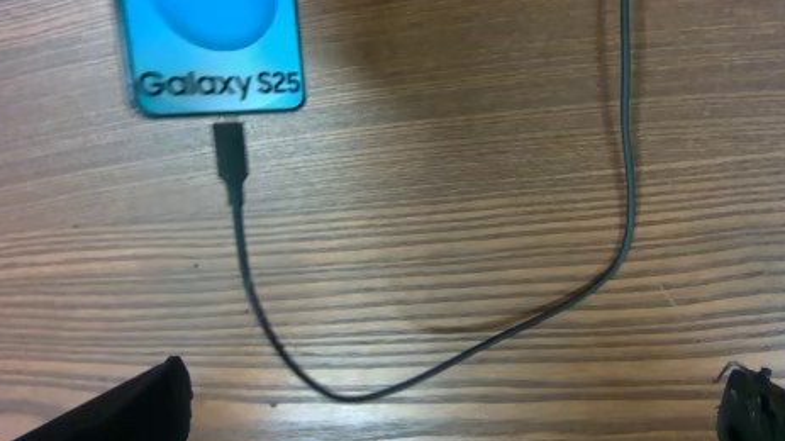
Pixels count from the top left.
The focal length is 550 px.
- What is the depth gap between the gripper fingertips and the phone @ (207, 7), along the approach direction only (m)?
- 0.146 meters.
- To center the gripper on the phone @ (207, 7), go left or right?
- I'd say left.
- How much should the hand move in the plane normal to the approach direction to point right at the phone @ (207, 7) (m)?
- Move the gripper 0.095 meters to the left and 0.049 meters up.
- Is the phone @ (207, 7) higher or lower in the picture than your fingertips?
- In the picture, the phone @ (207, 7) appears higher than the fingertips.
